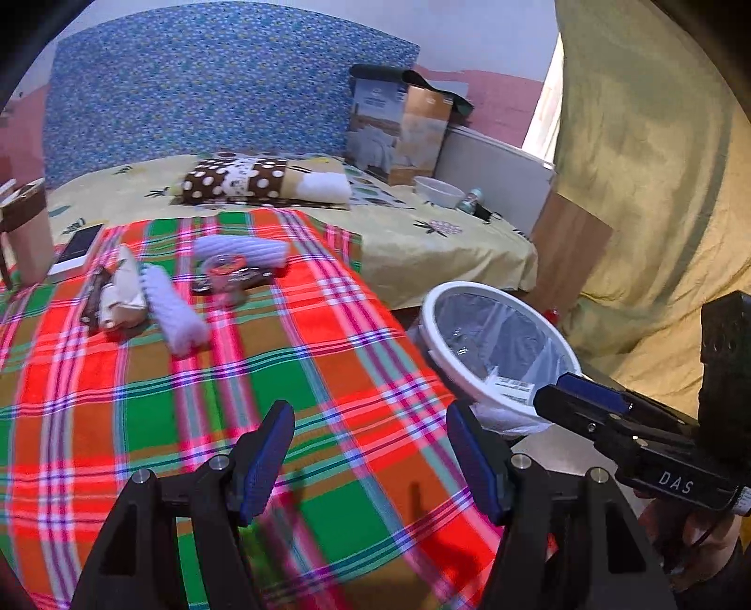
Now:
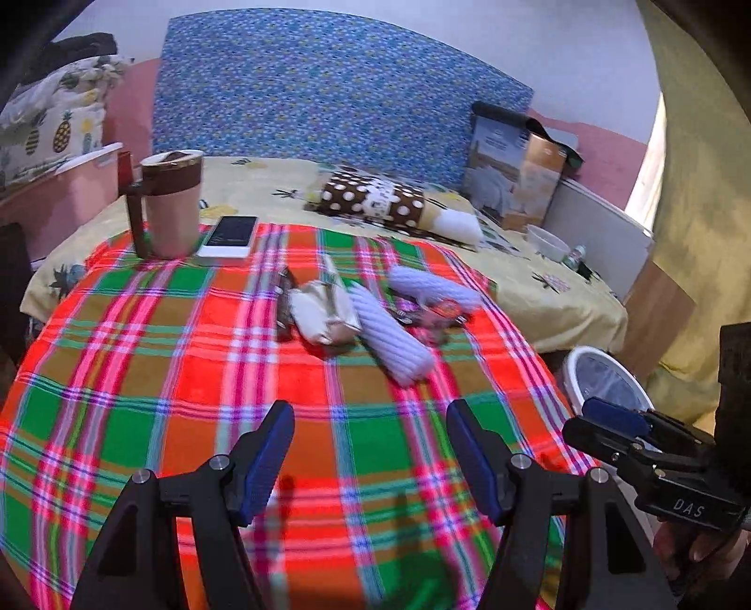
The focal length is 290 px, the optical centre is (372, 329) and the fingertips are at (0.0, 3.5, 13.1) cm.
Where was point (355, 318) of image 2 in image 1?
[140, 298]
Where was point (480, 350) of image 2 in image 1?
[286, 304]
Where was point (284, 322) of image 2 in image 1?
[90, 317]
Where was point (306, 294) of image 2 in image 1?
[113, 286]
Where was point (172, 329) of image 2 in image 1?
[23, 346]
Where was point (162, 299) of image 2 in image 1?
[21, 322]
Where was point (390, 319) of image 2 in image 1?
[169, 291]
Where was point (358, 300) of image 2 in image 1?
[145, 280]
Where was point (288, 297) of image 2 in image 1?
[100, 293]
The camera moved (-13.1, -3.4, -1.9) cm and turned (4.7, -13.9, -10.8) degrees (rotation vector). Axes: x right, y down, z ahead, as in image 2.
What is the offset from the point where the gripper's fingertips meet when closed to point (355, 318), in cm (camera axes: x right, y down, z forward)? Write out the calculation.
In image 1: (140, 298)
Lens distortion: too large to triangulate
Depth ≈ 25.4 cm
Right of the camera = (x − centre x) × depth ÷ focal length = (355 − 372) × 25.4 ÷ 290 = -1.5 cm
Down from the camera = (y − centre y) × depth ÷ focal length = (318 − 329) × 25.4 ÷ 290 = -1.0 cm
From the fingertips = (right, down, depth) − fingertips = (-1.5, -1.0, 25.4) − (0.0, 3.5, 13.1) = (-1.5, -4.5, 12.3) cm
Between the fingers? no
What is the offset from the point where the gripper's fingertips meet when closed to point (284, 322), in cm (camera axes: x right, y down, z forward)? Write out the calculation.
In image 1: (90, 317)
Lens distortion: too large to triangulate
Depth ≈ 24.9 cm
Right of the camera ≈ -7.8 cm
Down from the camera ≈ -0.6 cm
From the fingertips = (right, down, depth) − fingertips = (-7.8, -0.6, 24.9) − (0.0, 3.5, 13.1) = (-7.8, -4.1, 11.8) cm
Between the fingers? no
